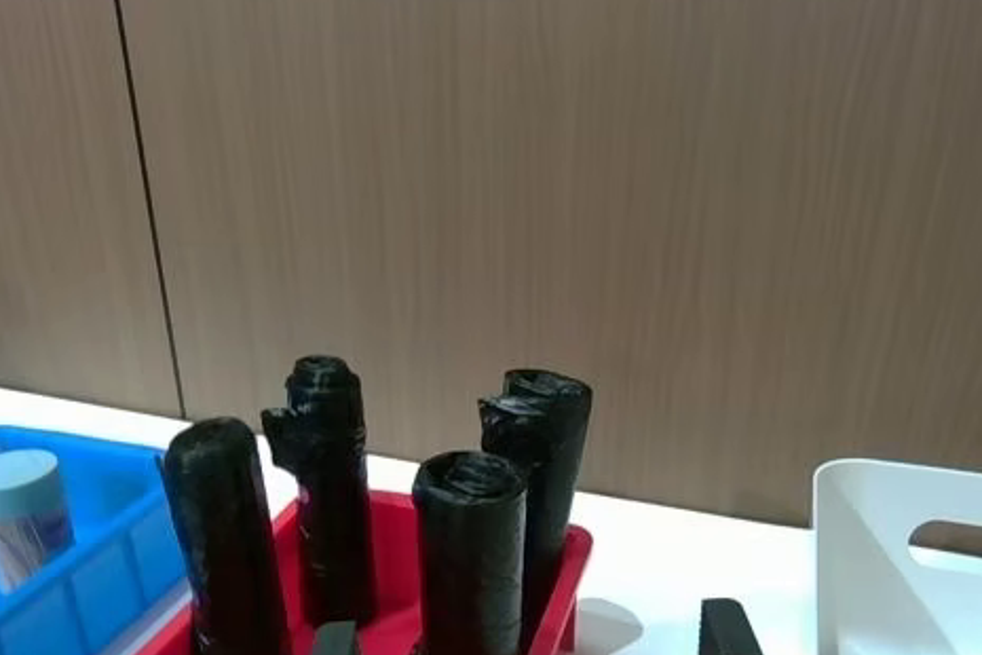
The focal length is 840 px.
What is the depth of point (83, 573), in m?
0.446
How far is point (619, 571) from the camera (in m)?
0.553
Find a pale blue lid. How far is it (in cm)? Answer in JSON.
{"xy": [11, 484], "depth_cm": 47.6}
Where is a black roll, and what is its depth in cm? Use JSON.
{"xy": [212, 474], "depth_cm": 34.6}
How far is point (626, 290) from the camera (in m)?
0.579
